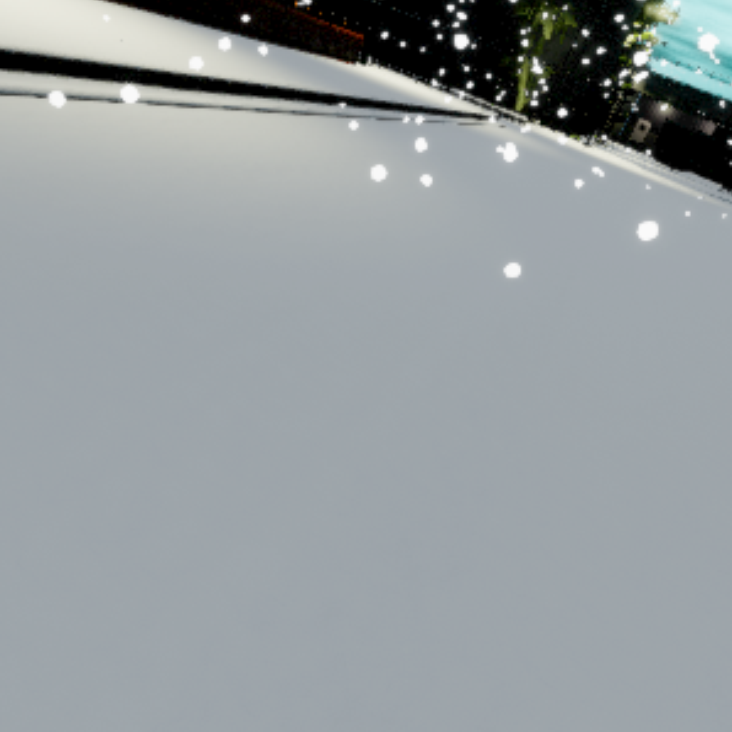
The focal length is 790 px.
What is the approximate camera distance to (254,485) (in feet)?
8.40

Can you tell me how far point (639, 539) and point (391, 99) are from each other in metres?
15.3

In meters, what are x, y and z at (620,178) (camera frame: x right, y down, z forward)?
(8.91, -6.73, 27.98)

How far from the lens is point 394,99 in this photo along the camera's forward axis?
17.4 metres

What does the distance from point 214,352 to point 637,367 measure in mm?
3504

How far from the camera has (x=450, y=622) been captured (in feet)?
7.67

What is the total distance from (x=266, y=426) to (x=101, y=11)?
1123 centimetres

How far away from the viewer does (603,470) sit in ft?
12.5

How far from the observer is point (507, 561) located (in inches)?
109

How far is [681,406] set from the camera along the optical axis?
17.2ft

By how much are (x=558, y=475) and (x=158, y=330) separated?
1.85m

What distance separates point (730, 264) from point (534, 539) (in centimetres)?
1365

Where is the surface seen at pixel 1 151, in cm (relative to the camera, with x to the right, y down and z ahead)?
(-224, -133, 463)

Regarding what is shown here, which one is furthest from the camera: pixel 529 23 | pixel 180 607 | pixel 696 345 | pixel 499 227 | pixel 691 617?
pixel 529 23

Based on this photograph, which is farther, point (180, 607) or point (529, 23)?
point (529, 23)

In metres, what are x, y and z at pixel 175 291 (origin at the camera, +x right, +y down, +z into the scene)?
(-0.92, -0.37, 3.72)

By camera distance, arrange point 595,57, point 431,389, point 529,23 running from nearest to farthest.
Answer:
point 431,389
point 529,23
point 595,57

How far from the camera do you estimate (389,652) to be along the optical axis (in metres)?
2.14

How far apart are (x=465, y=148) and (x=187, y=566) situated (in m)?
15.4

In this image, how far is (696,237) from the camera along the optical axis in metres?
17.5

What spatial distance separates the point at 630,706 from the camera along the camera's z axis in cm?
233

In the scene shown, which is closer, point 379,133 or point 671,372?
point 671,372

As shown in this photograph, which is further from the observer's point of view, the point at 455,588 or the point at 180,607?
the point at 455,588
